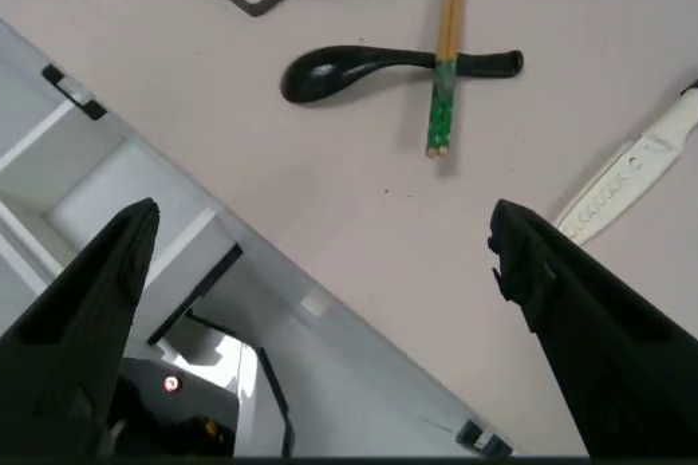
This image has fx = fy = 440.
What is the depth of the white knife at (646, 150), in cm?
26.8
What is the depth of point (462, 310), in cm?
26.2
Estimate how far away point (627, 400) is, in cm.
7.1
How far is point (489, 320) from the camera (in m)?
0.26
